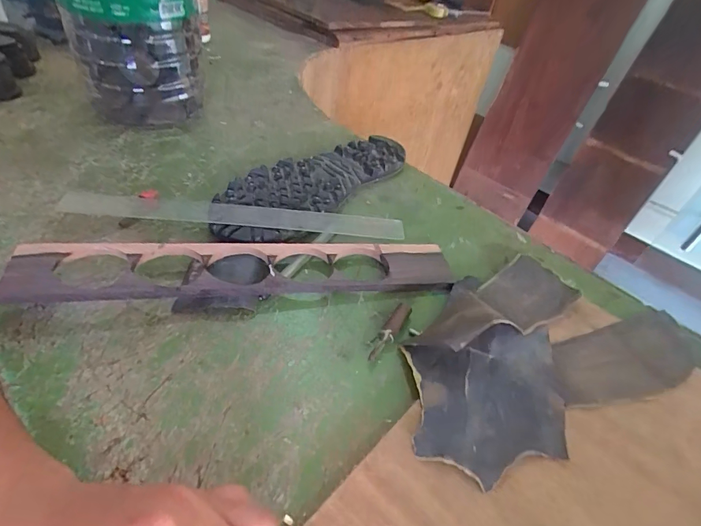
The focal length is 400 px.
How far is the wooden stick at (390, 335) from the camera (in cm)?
31.2
